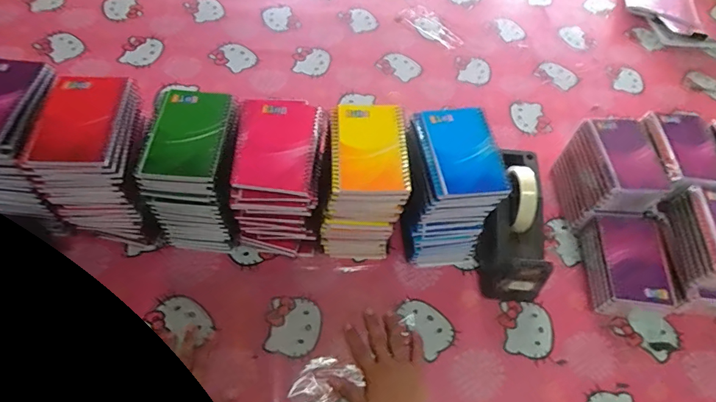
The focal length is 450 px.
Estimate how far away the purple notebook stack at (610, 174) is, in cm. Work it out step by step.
Edges: (553, 187), (657, 154)
True size ≈ 17.1 cm
Size in pixels = √((657 - 553)² + (187 - 154)²) = 109 px
Distance = focal length × true size / size in pixels = 450 × 17.1 / 109 = 70.6 cm
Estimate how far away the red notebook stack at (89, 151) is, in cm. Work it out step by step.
Edges: (105, 77), (105, 238)
True size ≈ 21.1 cm
Size in pixels = 238 - 77 = 161 px
Distance = focal length × true size / size in pixels = 450 × 21.1 / 161 = 59.0 cm
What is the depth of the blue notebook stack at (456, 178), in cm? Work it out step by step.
Edges: (455, 108), (455, 264)
True size ≈ 21.8 cm
Size in pixels = 264 - 108 = 156 px
Distance = focal length × true size / size in pixels = 450 × 21.8 / 156 = 62.9 cm
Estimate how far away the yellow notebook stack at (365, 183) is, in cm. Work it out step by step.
Edges: (375, 105), (361, 260)
True size ≈ 21.6 cm
Size in pixels = √((375 - 361)² + (260 - 105)²) = 156 px
Distance = focal length × true size / size in pixels = 450 × 21.6 / 156 = 62.3 cm
